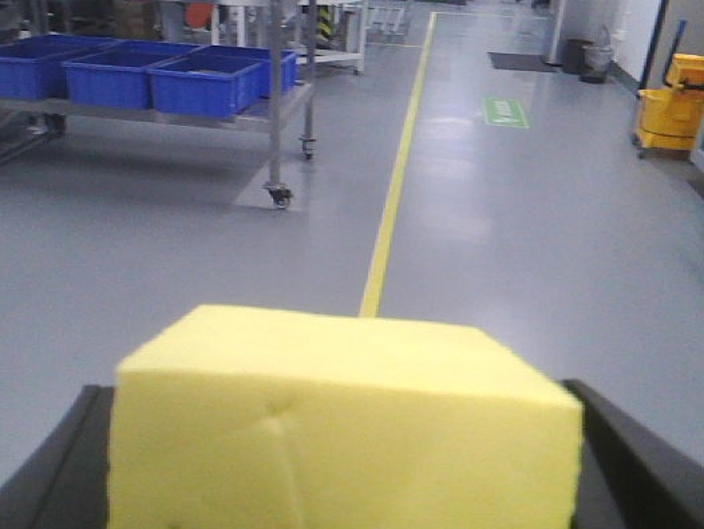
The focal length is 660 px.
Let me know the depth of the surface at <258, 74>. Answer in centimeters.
about 277.0 centimeters
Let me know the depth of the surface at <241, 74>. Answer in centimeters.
about 258.2 centimeters
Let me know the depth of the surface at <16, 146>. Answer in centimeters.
about 314.5 centimeters
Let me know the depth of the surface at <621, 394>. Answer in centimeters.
about 177.5 centimeters
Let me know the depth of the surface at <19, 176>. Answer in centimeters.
about 292.1 centimeters
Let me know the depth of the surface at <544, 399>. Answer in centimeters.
about 7.9 centimeters
